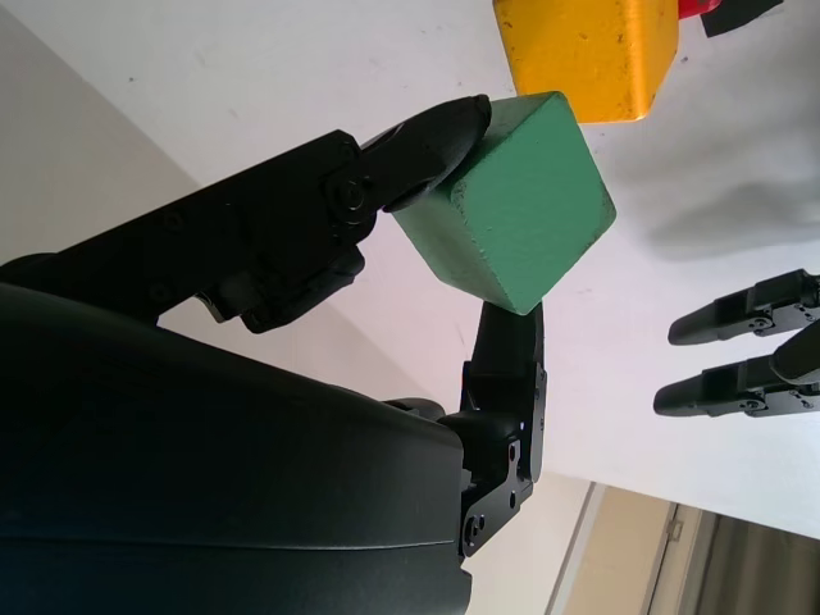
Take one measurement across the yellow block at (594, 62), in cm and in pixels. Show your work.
True size ≈ 5.8 cm
Opposite edges: (508, 62), (672, 62)
Apparent size = 672 - 508 = 164 px
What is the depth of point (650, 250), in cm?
34.7
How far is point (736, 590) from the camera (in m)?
1.658
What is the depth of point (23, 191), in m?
0.535
